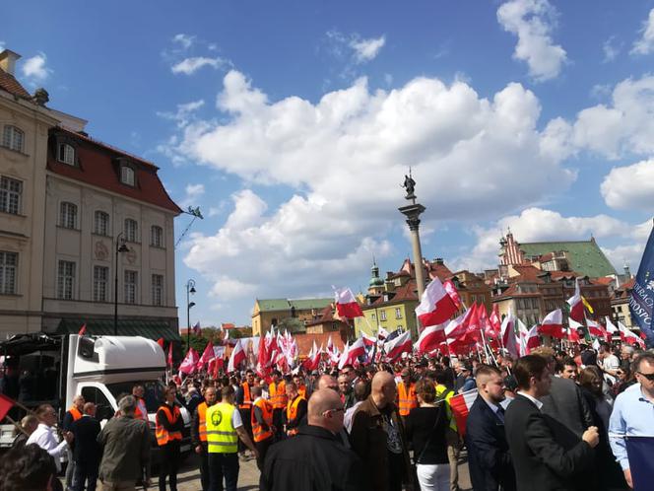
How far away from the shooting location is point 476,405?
17.0 feet

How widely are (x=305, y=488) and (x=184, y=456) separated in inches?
404

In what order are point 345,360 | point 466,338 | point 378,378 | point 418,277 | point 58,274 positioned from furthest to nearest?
point 418,277 > point 58,274 > point 345,360 > point 466,338 > point 378,378

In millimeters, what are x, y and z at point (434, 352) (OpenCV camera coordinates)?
(8592, 8514, 39375)

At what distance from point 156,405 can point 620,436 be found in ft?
36.8

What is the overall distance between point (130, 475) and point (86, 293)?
24107mm

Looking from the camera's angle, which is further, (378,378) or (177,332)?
(177,332)

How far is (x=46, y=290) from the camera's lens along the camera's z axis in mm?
26125

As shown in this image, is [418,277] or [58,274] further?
[418,277]

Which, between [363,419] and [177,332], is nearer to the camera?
[363,419]

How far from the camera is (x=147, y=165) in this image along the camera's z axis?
34562mm

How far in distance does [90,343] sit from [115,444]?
21.6 feet

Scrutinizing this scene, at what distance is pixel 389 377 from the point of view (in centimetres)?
477

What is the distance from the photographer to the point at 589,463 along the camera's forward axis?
354cm

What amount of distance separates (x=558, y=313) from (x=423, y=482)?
1601 cm

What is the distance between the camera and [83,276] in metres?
28.1

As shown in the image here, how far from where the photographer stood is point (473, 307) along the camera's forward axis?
1705 centimetres

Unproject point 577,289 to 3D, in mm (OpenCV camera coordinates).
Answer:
(10119, 1769, 19953)

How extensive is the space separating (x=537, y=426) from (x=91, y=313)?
28.5 metres

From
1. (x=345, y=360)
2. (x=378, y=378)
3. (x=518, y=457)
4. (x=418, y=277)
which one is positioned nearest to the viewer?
(x=518, y=457)

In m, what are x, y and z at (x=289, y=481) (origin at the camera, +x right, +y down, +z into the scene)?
(-0.23, 1.42, 2.98)

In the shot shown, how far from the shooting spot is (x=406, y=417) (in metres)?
6.00

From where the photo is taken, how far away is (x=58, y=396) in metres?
12.5
